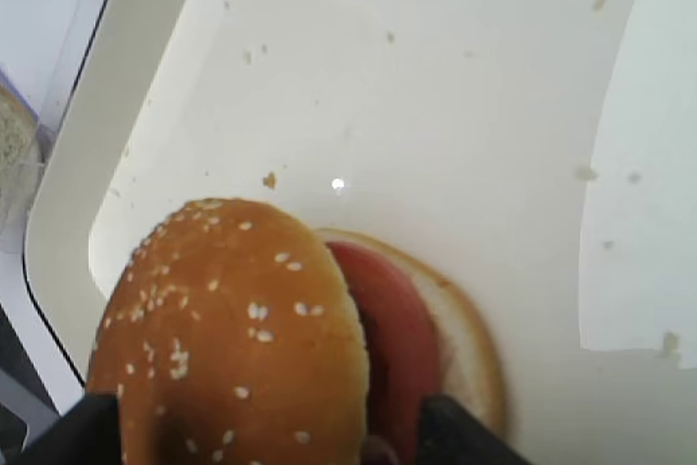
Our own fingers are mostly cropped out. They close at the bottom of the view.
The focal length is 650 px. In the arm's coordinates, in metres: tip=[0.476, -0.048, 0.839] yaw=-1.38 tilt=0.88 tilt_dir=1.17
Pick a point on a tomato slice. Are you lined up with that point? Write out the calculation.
Tomato slice: at (388, 327)
Spot straight below the gripper: (269, 446)
Error right in the picture: about -0.002 m
Error up in the picture: about 0.021 m
Picture right, in the arm's axes = (cos(yaw), sin(yaw)) = (cos(-1.38), sin(-1.38)) = (0.190, -0.982)
Picture up, in the arm's axes = (-sin(yaw), cos(yaw)) = (0.982, 0.190)
Move = error right * picture right + error up * picture up = -0.002 * (0.190, -0.982) + 0.021 * (0.982, 0.190) = (0.020, 0.006) m
New position = tip + move = (0.476, -0.048) + (0.020, 0.006) = (0.496, -0.042) m
Distance to move = sqrt(0.020^2 + 0.006^2) = 0.021 m
Lined up (within 0.02 m)? 0.021 >= 0.02, so no
